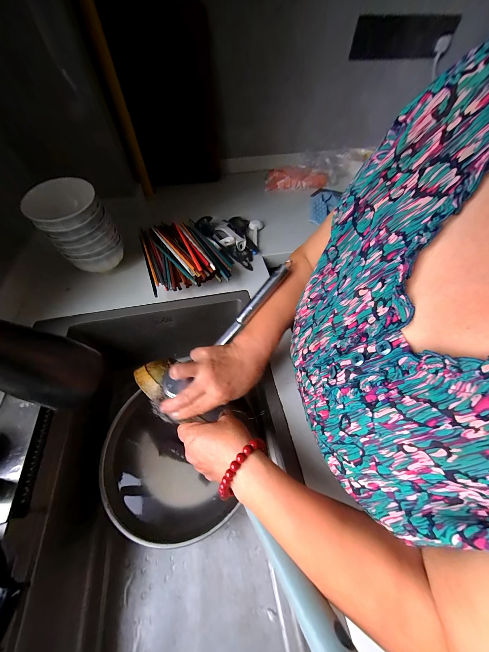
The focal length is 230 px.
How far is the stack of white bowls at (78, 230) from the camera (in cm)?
49.0
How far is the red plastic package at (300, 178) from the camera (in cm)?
82.7
